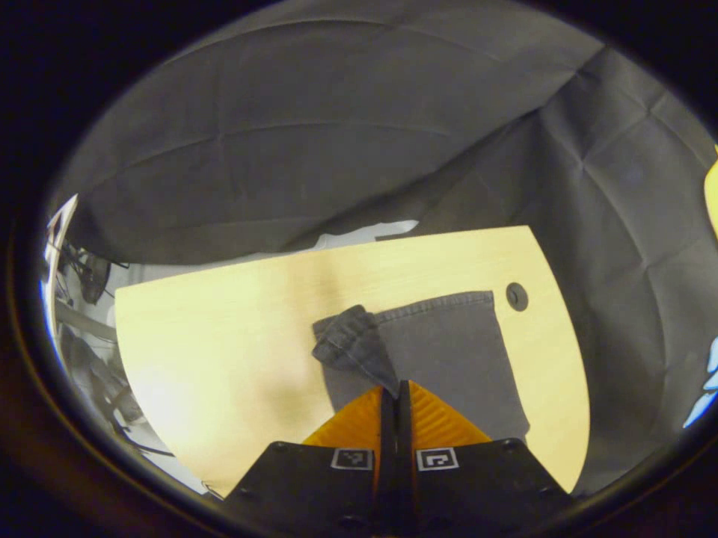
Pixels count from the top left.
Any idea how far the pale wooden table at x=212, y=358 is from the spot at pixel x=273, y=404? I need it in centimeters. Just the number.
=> 10
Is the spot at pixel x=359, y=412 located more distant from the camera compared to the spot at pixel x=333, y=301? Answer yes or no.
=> no
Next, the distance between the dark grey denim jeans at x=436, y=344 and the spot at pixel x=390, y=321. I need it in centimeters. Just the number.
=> 6
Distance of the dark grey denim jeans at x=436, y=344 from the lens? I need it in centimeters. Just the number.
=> 26
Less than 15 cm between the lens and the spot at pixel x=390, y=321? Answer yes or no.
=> no
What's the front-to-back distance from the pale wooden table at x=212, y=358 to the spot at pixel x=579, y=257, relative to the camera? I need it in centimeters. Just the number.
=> 17
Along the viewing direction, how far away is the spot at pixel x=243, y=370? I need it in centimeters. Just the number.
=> 23
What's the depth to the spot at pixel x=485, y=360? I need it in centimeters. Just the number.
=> 25
